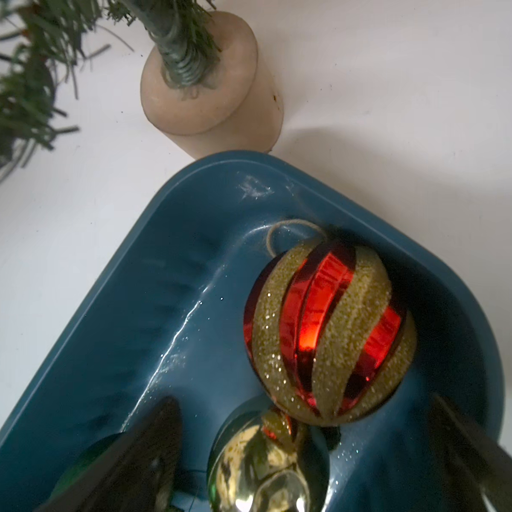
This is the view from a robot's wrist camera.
A gripper closing on the red-and-gold ball at (330,331) needs an opening of about 6cm.
From where the picture was taken, the red-and-gold ball at (330,331) is about 11cm away.
